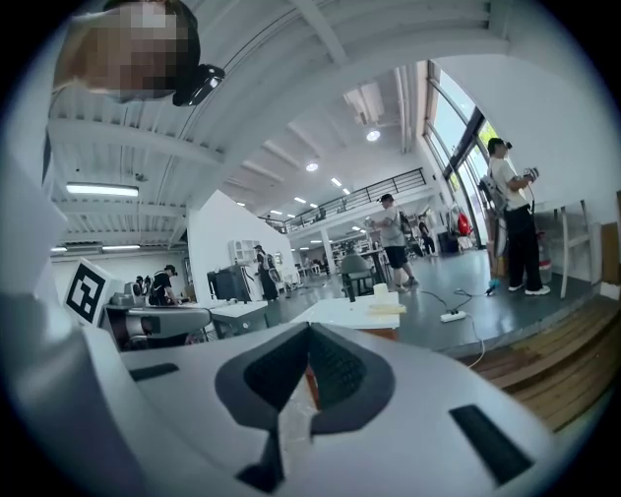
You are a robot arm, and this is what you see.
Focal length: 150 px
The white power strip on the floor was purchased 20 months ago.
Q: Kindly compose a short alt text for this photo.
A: Fisheye view from a gripper of people standing in a bright, open indoor workspace.
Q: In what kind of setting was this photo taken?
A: It was taken inside a large, open room with a high white ceiling and a smooth grey floor.
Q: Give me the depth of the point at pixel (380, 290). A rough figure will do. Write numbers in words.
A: Three feet.
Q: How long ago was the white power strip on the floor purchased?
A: The white power strip was purchased 20 months ago.
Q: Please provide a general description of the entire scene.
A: The photo is a wide, fisheye view of a bright indoor space with a white beamed ceiling, tables and an upper level with a railing. Several people are standing around the room, and one person whose face is pixelated is close to the camera at the upper left. Dark gripper jaws are visible in the foreground.
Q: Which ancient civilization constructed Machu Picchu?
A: The Inca civilization
